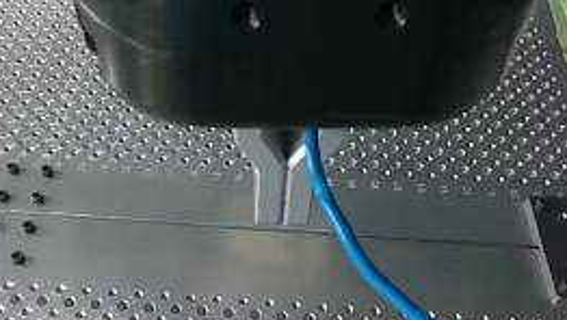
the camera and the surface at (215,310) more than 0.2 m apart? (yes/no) yes
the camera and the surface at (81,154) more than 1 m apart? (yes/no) no
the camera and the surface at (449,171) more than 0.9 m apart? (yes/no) no
